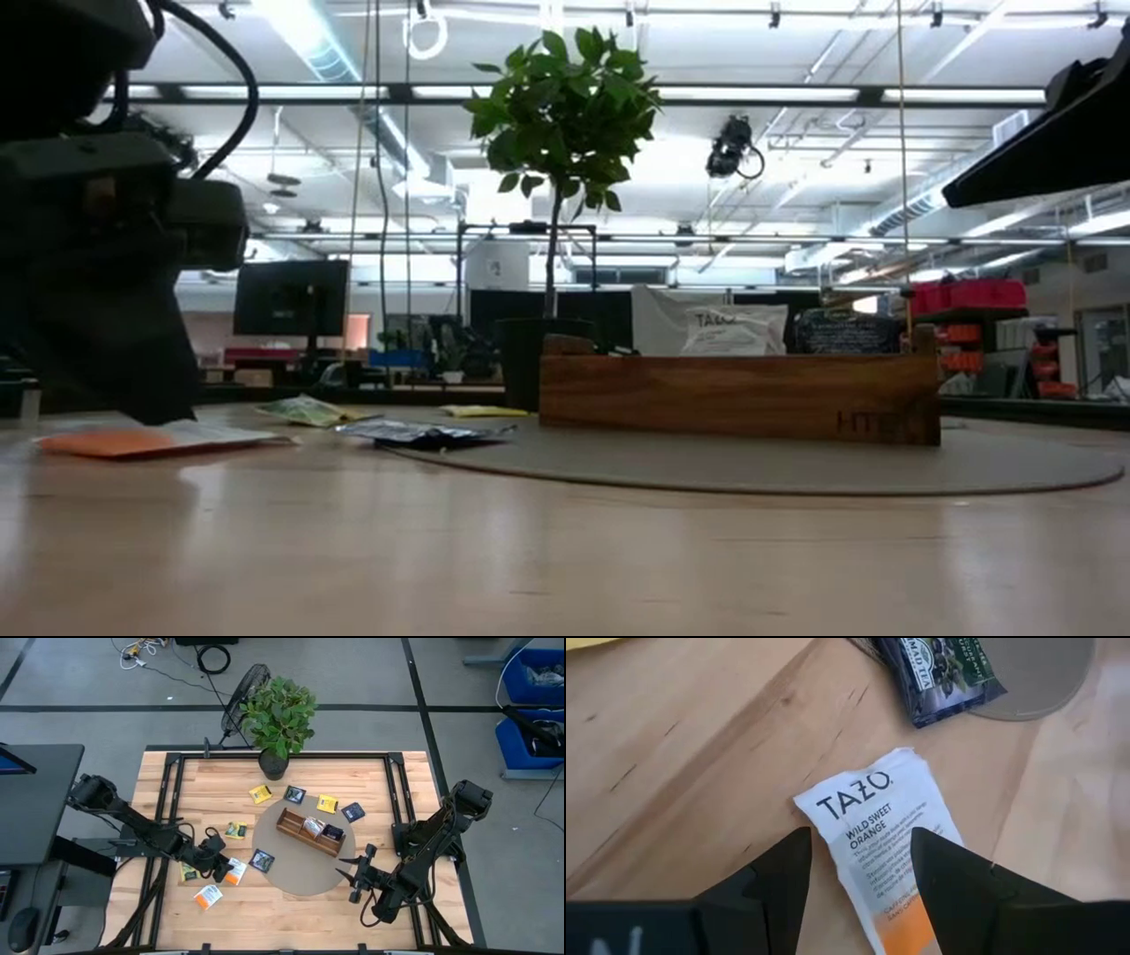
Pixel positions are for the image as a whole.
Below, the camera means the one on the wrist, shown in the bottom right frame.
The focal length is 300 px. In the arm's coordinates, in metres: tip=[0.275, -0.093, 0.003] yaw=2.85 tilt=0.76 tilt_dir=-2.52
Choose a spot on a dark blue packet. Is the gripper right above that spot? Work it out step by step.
Dark blue packet: pixel (938, 667)
Where the gripper would land: (854, 843)
Error right in the image ≈ 0.045 m
Error up in the image ≈ 0.087 m
Image right, in the arm's axes = (cos(yaw), sin(yaw)) = (cos(2.85), sin(2.85)) = (-0.958, 0.287)
Image up, in the arm's axes = (-sin(yaw), cos(yaw)) = (-0.287, -0.958)
Move = error right · image right + error up · image up = 0.045 · (-0.958, 0.287) + 0.087 · (-0.287, -0.958) = (-0.068, -0.070) m
Target = tip + move = (0.275, -0.093) + (-0.068, -0.070) = (0.207, -0.163) m
Distance to move = √((-0.068)² + (-0.070)²) = 0.098 m
Lined up (within 0.02 m)? 0.098 ≥ 0.02, so no
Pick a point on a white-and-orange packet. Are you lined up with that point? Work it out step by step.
White-and-orange packet: pixel (893, 857)
Where the gripper would land: (854, 843)
Error right in the image ≈ 0.020 m
Error up in the image ≈ -0.004 m
Image right, in the arm's axes = (cos(yaw), sin(yaw)) = (cos(2.85), sin(2.85)) = (-0.958, 0.287)
Image up, in the arm's axes = (-sin(yaw), cos(yaw)) = (-0.287, -0.958)
Move = error right · image right + error up · image up = 0.020 · (-0.958, 0.287) + (-0.004) · (-0.287, -0.958) = (-0.018, 0.010) m
Target = tip + move = (0.275, -0.093) + (-0.018, 0.010) = (0.257, -0.083) m
Distance to move = √((-0.018)² + 0.010²) = 0.021 m
Lined up (within 0.02 m)? 0.021 ≥ 0.02, so no
